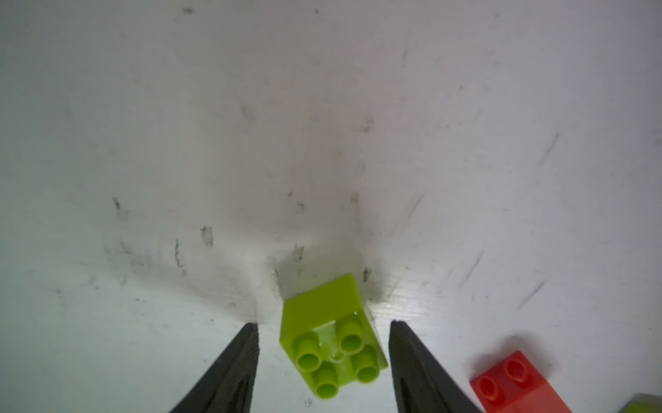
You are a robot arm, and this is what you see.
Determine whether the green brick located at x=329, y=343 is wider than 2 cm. yes
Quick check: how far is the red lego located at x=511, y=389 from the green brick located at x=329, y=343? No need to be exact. roughly 10 cm
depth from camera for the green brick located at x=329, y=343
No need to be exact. roughly 8 cm
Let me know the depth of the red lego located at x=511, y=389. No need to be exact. roughly 12 cm
